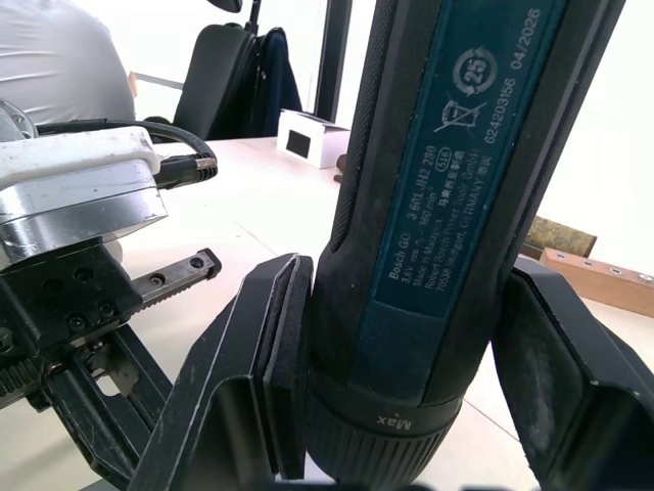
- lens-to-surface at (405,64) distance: 60 millimeters.
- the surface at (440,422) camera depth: 86 millimeters.
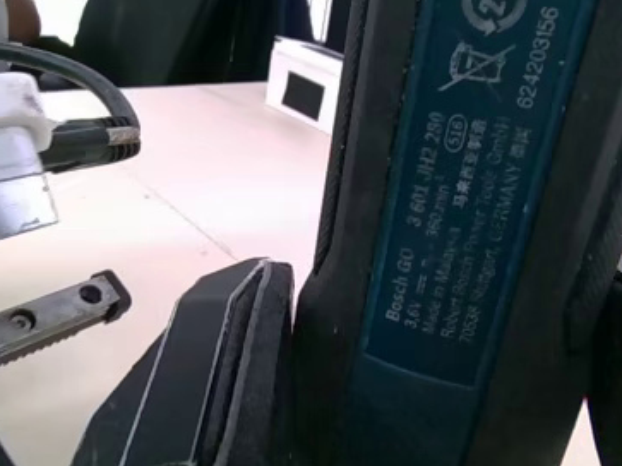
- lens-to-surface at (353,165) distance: 72 millimeters.
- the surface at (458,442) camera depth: 78 millimeters.
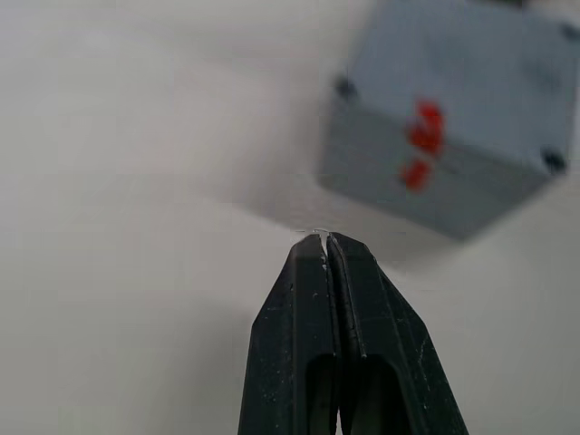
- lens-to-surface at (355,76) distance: 119 millimeters.
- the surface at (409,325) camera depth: 62 millimeters.
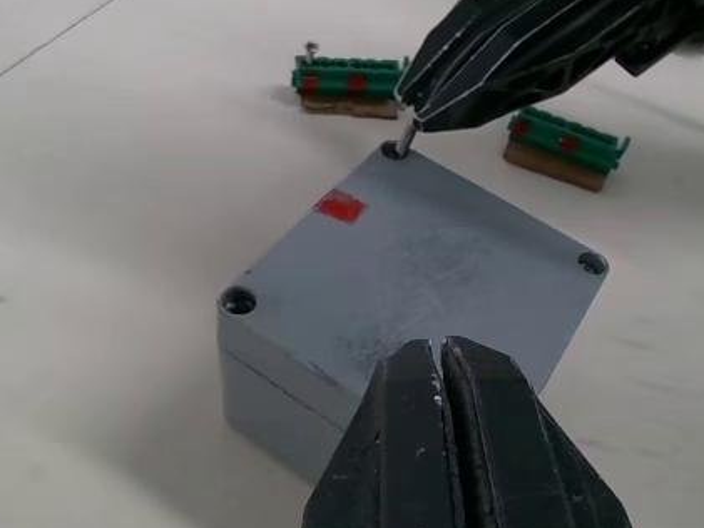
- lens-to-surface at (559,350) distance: 143 millimeters.
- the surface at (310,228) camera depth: 157 millimeters.
